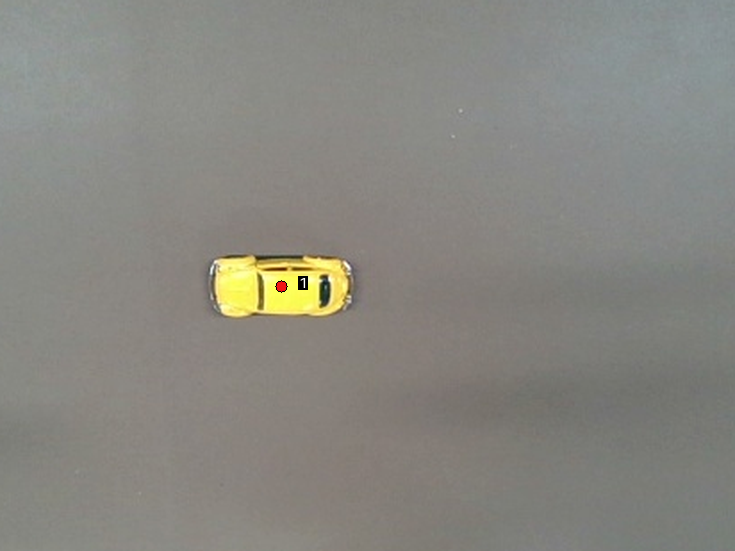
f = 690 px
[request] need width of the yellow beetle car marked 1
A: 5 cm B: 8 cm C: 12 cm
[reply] A
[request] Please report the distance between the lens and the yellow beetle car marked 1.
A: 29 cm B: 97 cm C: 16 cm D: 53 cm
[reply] D
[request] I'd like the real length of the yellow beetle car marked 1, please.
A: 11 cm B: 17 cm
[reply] A
